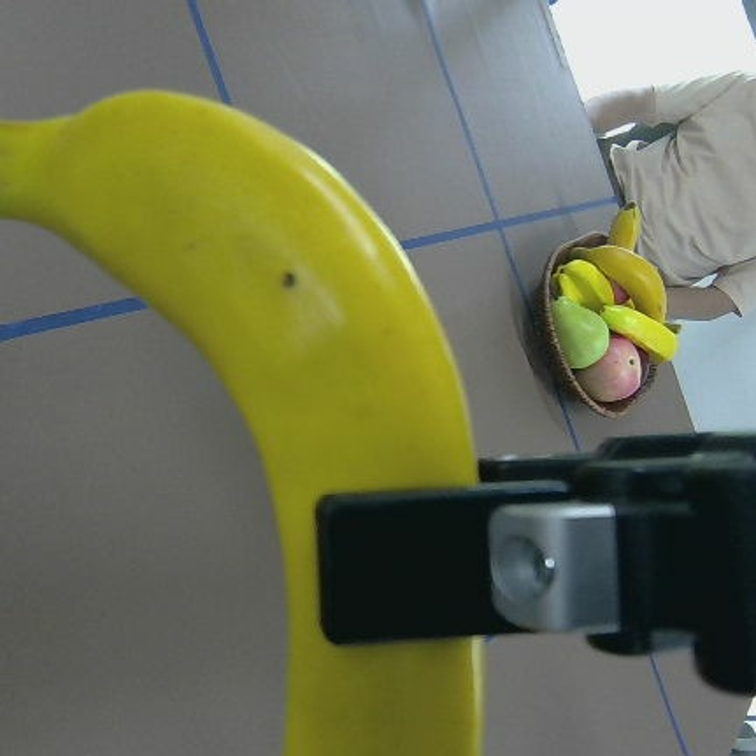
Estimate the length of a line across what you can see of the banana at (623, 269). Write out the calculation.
True span ≈ 12.1 cm
Opposite edges: (595, 246), (666, 304)
Span in the image = sqrt((666 - 595)^2 + (304 - 246)^2) = 92 px
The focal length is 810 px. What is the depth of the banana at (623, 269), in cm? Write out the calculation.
Depth = focal length * true span / span in the image = 810 * 12.1 / 92 = 106.5 cm
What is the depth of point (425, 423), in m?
0.129
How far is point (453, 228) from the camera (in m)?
0.922
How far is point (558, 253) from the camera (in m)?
1.001
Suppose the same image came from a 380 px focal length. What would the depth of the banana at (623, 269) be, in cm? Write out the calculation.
Depth = focal length * true span / span in the image = 380 * 12.1 / 92 = 50.0 cm
